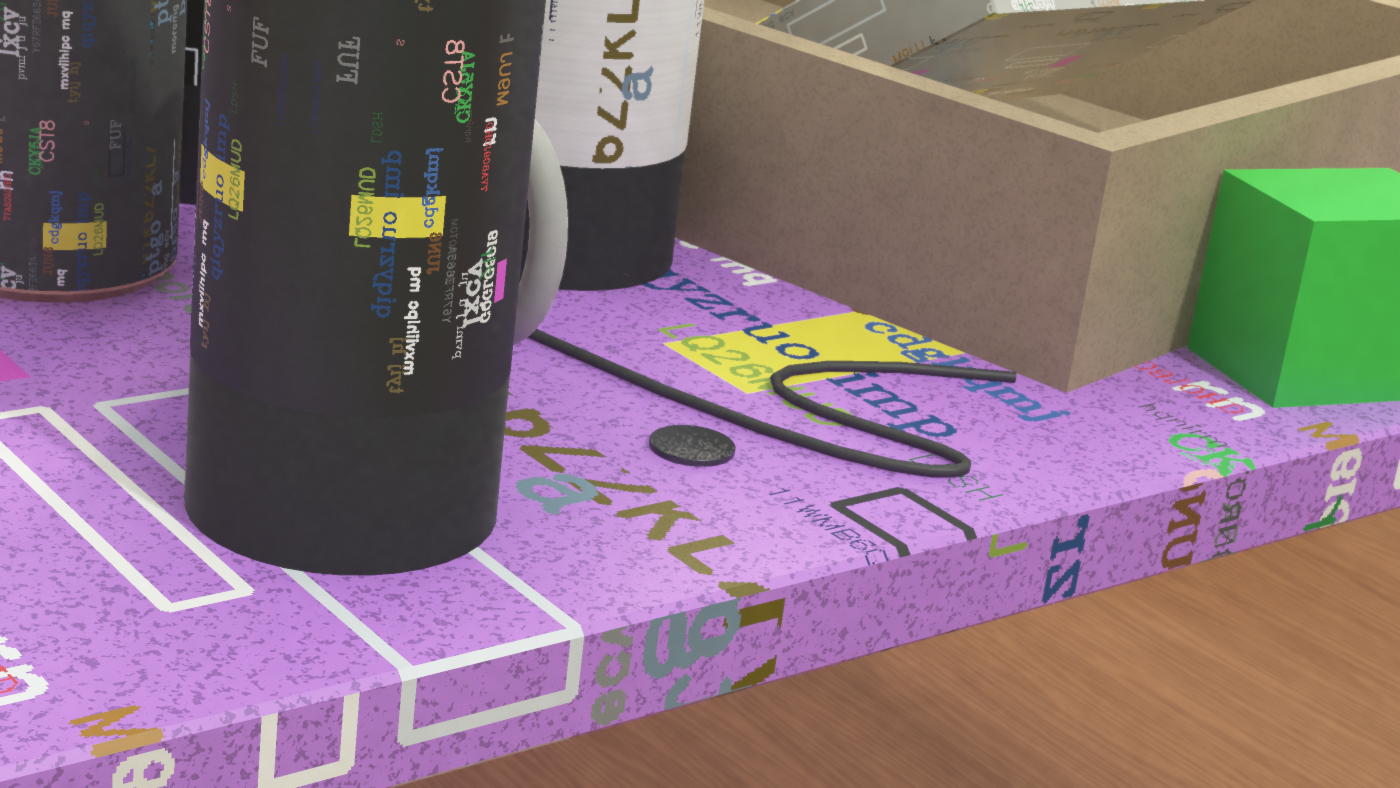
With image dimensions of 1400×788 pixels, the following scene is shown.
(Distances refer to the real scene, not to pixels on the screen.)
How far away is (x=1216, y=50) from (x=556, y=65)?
364 mm

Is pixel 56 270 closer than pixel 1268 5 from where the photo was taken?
Yes

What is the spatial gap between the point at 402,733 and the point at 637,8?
27.6 centimetres

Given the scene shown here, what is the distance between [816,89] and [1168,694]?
1.24 metres

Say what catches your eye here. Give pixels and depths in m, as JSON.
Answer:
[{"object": "block", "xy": [1304, 285], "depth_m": 0.725}]

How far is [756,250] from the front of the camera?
79.9cm

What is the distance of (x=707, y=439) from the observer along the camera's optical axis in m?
0.66

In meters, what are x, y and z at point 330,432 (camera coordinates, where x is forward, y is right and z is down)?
(0.554, -0.083, 0.009)

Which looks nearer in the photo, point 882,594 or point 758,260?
point 882,594

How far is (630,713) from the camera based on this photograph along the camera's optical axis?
22.76 inches

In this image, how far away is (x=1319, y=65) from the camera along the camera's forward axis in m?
0.97

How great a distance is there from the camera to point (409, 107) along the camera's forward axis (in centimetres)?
52.8

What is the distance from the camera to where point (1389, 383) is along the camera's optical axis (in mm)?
753

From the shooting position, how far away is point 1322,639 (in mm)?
2037

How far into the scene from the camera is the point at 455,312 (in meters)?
0.55

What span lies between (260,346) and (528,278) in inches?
4.00

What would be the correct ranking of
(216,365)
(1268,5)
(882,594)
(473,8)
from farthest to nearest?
(1268,5) → (882,594) → (216,365) → (473,8)

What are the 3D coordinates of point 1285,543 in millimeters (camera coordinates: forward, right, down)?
(2208, 526, 134)
